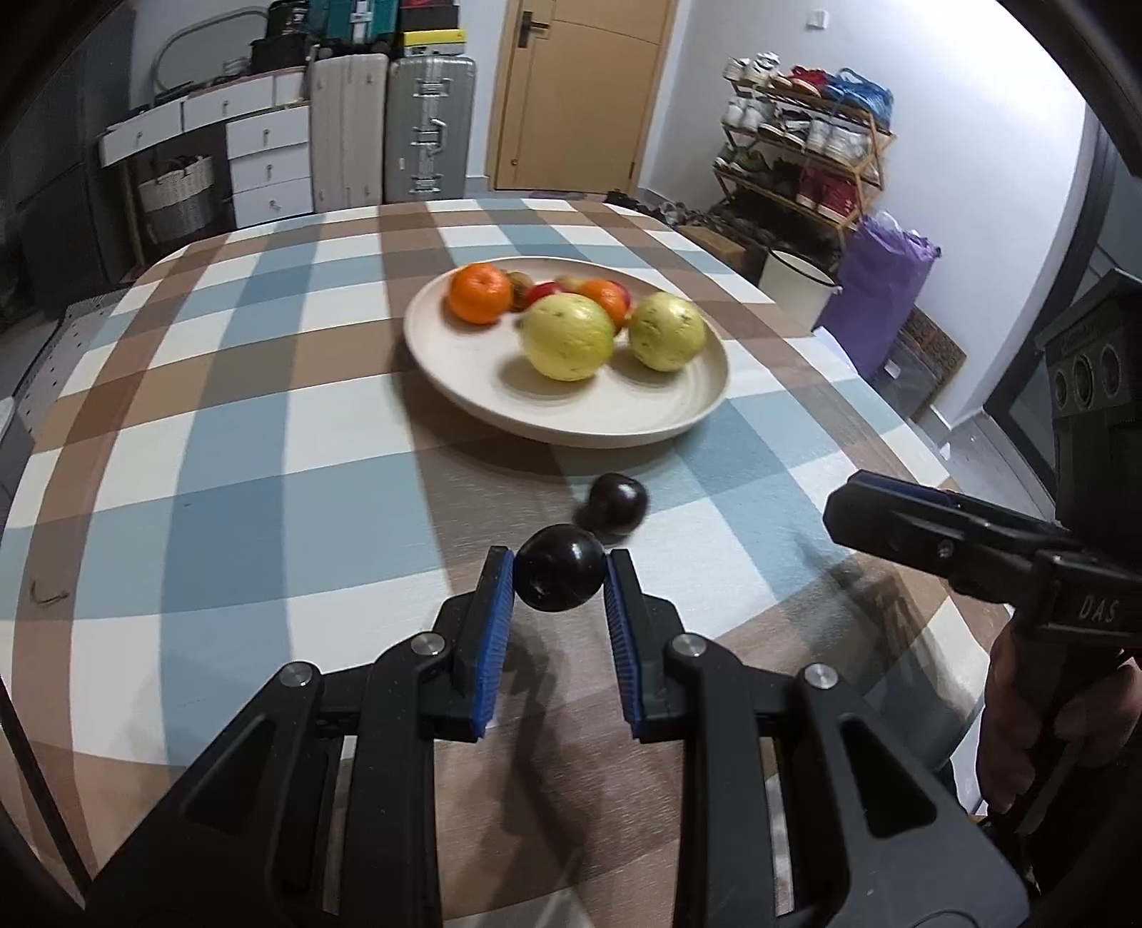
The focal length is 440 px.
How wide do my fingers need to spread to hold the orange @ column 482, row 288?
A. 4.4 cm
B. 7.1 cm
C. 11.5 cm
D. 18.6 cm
A. 4.4 cm
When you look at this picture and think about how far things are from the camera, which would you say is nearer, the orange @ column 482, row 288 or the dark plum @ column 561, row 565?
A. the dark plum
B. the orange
A. the dark plum
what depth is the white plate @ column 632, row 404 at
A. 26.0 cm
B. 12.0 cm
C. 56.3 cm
A. 26.0 cm
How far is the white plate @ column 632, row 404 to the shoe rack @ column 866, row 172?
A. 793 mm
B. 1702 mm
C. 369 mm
B. 1702 mm
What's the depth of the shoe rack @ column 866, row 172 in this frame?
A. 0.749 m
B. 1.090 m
B. 1.090 m
